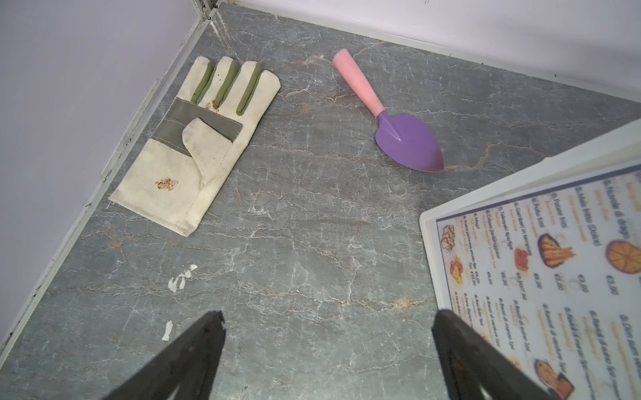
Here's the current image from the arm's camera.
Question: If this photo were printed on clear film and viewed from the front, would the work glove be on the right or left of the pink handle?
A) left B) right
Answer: A) left

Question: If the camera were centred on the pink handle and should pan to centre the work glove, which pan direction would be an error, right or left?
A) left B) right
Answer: B) right

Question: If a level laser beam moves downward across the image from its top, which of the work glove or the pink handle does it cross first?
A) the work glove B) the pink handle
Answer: B) the pink handle

